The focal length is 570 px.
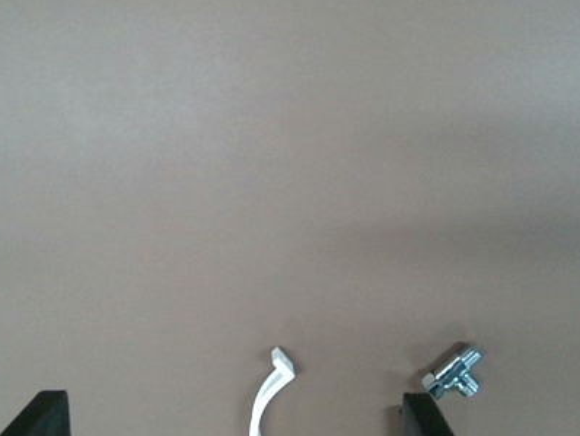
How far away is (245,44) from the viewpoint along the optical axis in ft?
1.648

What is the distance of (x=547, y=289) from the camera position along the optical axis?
1.754 ft

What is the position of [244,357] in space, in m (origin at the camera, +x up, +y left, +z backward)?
(-0.137, 0.045, -0.554)

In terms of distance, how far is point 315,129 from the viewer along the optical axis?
514 mm

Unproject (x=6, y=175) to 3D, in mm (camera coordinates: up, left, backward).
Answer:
(40, 271, -528)

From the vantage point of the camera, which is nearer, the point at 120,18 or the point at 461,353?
the point at 120,18

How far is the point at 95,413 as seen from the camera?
1.865 ft

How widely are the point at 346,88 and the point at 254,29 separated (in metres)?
0.097

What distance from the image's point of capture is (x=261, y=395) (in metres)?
0.546

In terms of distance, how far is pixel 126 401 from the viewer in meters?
0.565

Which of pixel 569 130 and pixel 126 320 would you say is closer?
pixel 569 130

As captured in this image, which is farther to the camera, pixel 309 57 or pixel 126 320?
pixel 126 320

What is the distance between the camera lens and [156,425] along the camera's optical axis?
56.9 centimetres

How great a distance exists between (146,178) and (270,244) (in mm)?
131

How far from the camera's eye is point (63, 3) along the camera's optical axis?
19.66 inches

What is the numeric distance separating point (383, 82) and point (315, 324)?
235 mm

